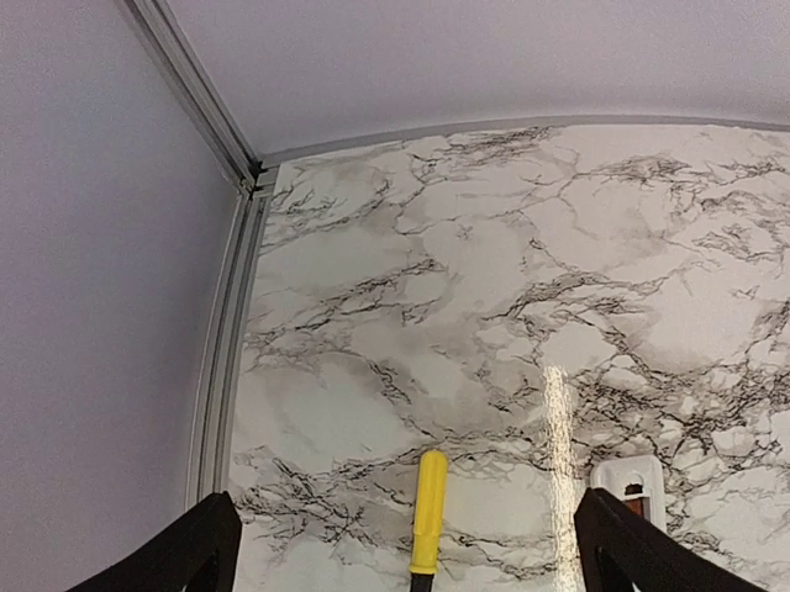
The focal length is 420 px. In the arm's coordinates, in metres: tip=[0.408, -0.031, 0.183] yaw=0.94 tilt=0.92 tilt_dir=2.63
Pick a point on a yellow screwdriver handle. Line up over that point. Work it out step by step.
Yellow screwdriver handle: pixel (428, 508)
Going straight down, the gripper lands at: (454, 512)
Error right in the image ≈ -0.015 m
Error up in the image ≈ 0.003 m
Image right, in the arm's axes = (cos(yaw), sin(yaw)) = (cos(0.94), sin(0.94)) = (0.590, 0.808)
Image up, in the arm's axes = (-sin(yaw), cos(yaw)) = (-0.808, 0.590)
Move = error right · image right + error up · image up = -0.015 · (0.590, 0.808) + 0.003 · (-0.808, 0.590) = (-0.011, -0.010) m
Target = tip + move = (0.408, -0.031) + (-0.011, -0.010) = (0.397, -0.041) m
Length of the move = √((-0.011)² + (-0.010)²) = 0.015 m
Already lined up (within 0.02 m)? 0.015 < 0.02, so yes
